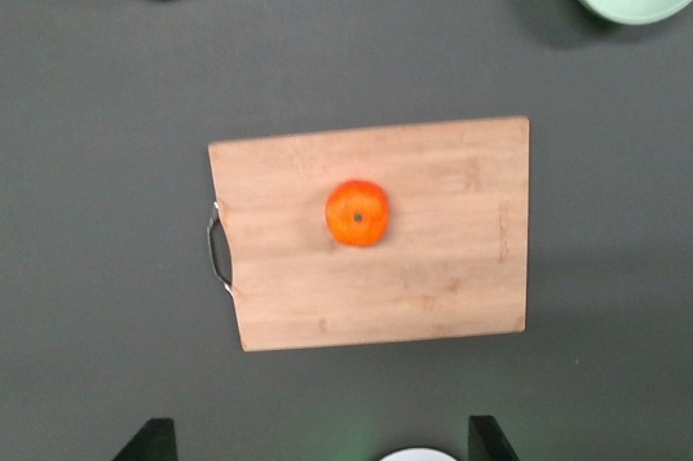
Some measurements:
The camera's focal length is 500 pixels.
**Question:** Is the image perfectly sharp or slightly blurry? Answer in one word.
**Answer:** Blurry

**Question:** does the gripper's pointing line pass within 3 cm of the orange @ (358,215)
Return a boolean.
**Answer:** False

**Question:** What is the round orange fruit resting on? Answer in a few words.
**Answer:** A wooden cutting board

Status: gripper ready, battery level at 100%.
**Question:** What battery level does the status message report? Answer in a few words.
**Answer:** 100%

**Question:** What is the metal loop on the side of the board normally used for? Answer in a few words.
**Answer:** Carrying or hanging it

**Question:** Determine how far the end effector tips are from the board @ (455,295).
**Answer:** 41.9 cm.

